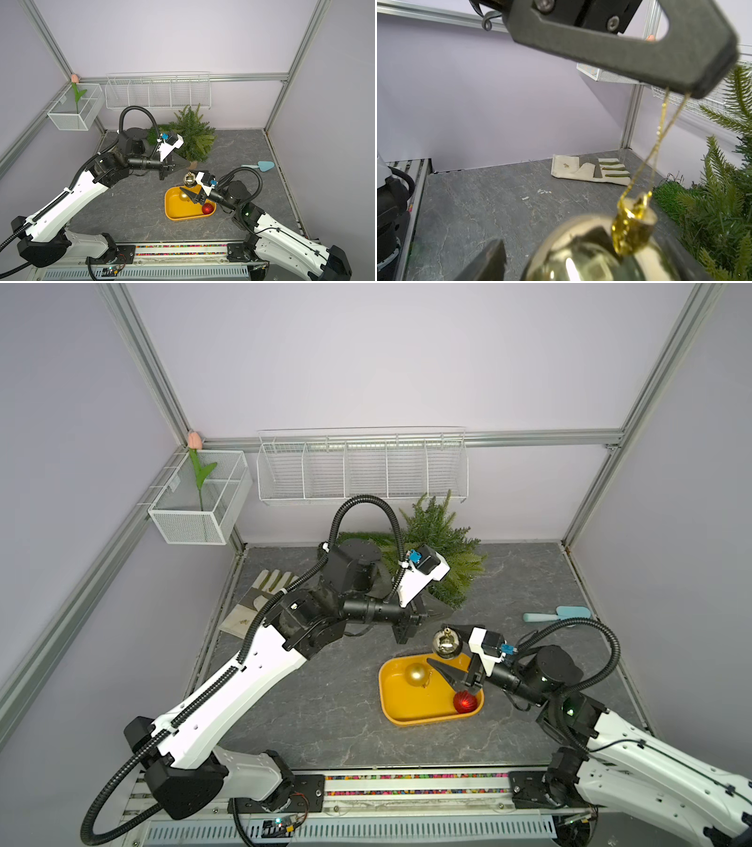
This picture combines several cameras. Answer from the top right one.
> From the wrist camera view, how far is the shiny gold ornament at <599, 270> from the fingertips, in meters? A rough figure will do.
0.03
